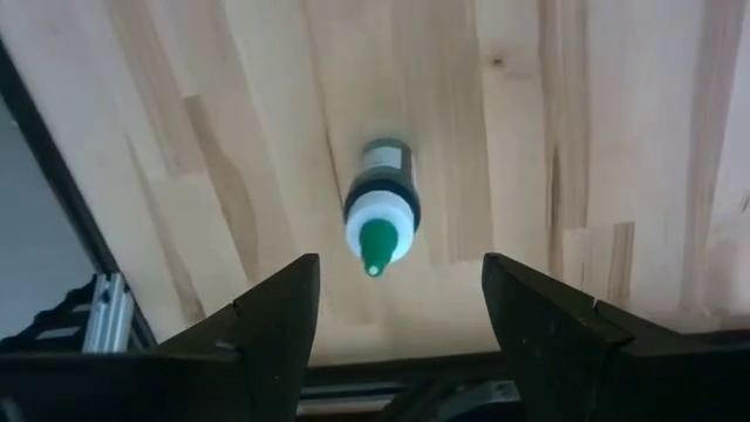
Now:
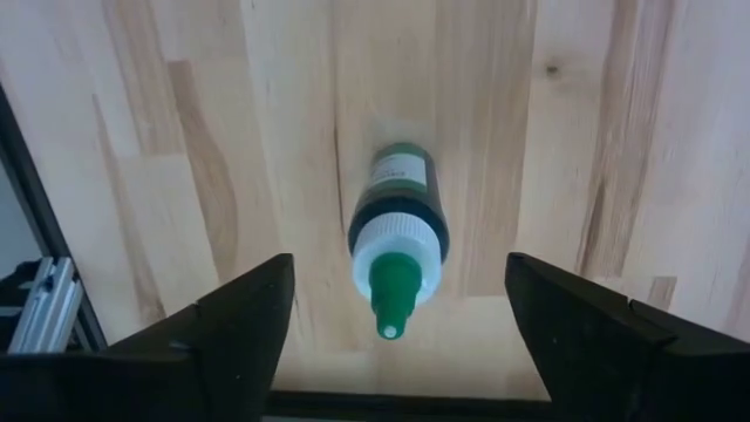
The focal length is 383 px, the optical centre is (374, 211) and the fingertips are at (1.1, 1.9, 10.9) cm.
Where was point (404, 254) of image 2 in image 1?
[384, 219]
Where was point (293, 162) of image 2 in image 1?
[296, 166]
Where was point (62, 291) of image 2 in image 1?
[117, 301]
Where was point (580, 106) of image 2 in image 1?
[525, 87]
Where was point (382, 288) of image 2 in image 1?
[367, 243]
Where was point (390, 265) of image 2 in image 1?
[373, 227]
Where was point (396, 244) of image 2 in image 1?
[377, 213]
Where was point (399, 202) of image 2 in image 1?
[377, 183]
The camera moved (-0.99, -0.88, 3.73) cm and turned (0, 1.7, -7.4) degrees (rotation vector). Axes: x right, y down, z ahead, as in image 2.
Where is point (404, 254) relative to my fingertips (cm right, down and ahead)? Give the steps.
In image 1: (384, 219)
Lens distortion: small
Corrected for the turn = (384, 219) rotated by (0, -1.7, 7.4) degrees = (372, 219)
Parallax in y = 219 - 254 = -35 px
Pixels from centre = 219 - 211 = 8 px
Depth = (focal length * move down - pixels from centre * move ahead) / parallax = (383 * (-0.88) - 8 * 3.73) / (-35) = (-337.04 - 29.84) / (-35) = -366.88 / (-35) = 10.5 cm
Right of the camera = (x - centre x) * depth / focal length = (404 - 374) * 10.5 / 383 = 0.8 cm
Down from the camera = (y - centre y) * depth / focal length = (254 - 211) * 10.5 / 383 = 1.2 cm
Offset = (right, down, depth) - fingertips = (0.8, 1.2, 10.5) - (1.1, 1.9, 10.9) = (-0.3, -0.7, -0.4) cm
Is that point where the fingertips would close? yes
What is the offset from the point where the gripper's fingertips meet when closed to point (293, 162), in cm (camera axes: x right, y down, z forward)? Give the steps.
In image 1: (296, 166)
Lens distortion: small
Corrected for the turn = (296, 166) rotated by (0, -1.7, 7.4) degrees = (291, 155)
Parallax in y = 155 - 162 = -7 px, too small to triangulate
Estimated depth ~ 20.1 cm
Right of the camera = (x - centre x) * depth / focal length = (293 - 374) * 20.1 / 383 = -4.3 cm
Down from the camera = (y - centre y) * depth / focal length = (162 - 211) * 20.1 / 383 = -2.6 cm
Offset = (right, down, depth) - fingertips = (-4.3, -2.6, 20.1) - (1.1, 1.9, 10.9) = (-5.4, -4.5, 9.2) cm
Is that point where the fingertips would close? no
